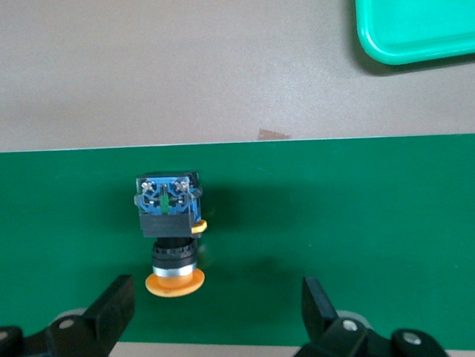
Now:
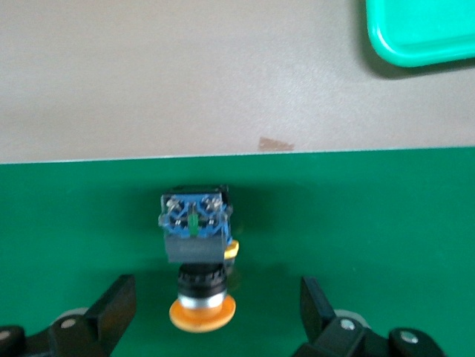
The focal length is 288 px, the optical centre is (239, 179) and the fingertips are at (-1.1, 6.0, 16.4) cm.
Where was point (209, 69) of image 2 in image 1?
[213, 66]
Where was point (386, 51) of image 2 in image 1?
[374, 50]
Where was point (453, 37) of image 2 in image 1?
[433, 38]
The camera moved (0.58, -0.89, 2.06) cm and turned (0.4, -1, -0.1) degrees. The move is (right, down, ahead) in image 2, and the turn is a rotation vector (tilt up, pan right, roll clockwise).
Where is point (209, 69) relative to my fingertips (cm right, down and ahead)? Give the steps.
In image 1: (213, 66)
Lens distortion: small
Without the rotation = (213, 66) rotated by (-0.4, 1, 0.1) degrees = (218, 68)
Shift in x = 218 − 209 = 9 px, too small to triangulate
Depth ≈ 23.9 cm
Right of the camera = (x − centre x) × depth / focal length = (209 − 239) × 23.9 / 288 = -2.5 cm
Down from the camera = (y − centre y) × depth / focal length = (69 − 179) × 23.9 / 288 = -9.1 cm
Offset = (right, down, depth) − fingertips = (-2.5, -9.1, 23.9) − (-1.1, 6.0, 16.4) = (-1.4, -15.1, 7.5) cm
Would the fingertips close on that exact spot? no
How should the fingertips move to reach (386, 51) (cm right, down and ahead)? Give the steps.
In image 1: (374, 50)
Lens distortion: small
Without the rotation = (374, 50) rotated by (-0.4, 1, 0.1) degrees = (380, 52)
Shift in x = 380 − 386 = -6 px, too small to triangulate
Depth ≈ 20.0 cm
Right of the camera = (x − centre x) × depth / focal length = (386 − 239) × 20.0 / 288 = 10.2 cm
Down from the camera = (y − centre y) × depth / focal length = (51 − 179) × 20.0 / 288 = -8.9 cm
Offset = (right, down, depth) − fingertips = (10.2, -8.9, 20.0) − (-1.1, 6.0, 16.4) = (11.3, -14.9, 3.6) cm
Would the fingertips close on that exact spot? no
